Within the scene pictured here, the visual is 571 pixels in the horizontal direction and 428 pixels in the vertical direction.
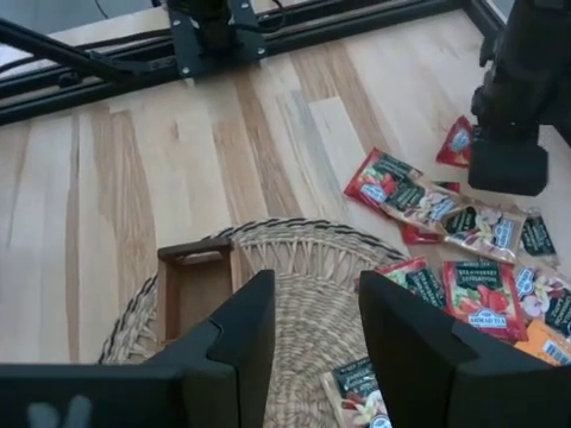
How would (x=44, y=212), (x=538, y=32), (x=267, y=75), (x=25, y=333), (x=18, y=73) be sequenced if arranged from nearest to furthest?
(x=538, y=32) < (x=25, y=333) < (x=44, y=212) < (x=267, y=75) < (x=18, y=73)

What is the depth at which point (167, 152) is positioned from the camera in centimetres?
49.4

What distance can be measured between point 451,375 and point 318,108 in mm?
475

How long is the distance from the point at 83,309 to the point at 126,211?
0.120m

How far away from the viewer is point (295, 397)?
0.345 metres

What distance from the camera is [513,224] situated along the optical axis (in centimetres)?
40.2

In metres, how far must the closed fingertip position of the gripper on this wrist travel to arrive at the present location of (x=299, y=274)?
0.293

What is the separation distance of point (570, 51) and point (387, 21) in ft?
1.082

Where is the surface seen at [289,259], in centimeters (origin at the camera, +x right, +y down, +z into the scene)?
(0.4, 4.8, 40.7)

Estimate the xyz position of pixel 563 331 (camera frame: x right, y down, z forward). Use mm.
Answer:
(255, 108, 353)

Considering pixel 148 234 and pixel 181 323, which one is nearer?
pixel 181 323

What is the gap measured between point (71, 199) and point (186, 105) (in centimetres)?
19.2

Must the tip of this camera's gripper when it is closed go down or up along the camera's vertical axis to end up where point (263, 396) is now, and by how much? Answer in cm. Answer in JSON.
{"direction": "down", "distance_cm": 2.1}

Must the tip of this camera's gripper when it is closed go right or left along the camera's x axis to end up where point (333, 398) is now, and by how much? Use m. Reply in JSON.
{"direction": "right", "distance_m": 0.033}

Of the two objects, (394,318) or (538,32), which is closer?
(394,318)

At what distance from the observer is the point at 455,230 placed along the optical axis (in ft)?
1.324

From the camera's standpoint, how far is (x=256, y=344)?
0.072 meters

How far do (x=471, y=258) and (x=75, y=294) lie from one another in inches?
16.57

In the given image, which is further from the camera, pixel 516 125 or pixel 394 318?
pixel 516 125

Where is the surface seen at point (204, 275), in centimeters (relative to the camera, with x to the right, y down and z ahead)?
(-8.2, 6.1, 38.4)

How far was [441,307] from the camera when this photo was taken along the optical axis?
1.211ft

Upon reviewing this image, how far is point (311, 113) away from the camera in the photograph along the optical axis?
502 mm

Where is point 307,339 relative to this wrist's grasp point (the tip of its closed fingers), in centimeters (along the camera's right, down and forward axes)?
(1.2, 10.1, 25.9)

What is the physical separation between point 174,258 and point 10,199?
283 millimetres

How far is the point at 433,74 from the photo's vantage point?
51.5 centimetres

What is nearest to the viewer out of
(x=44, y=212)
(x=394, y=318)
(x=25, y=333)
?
(x=394, y=318)

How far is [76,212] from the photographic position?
463 millimetres
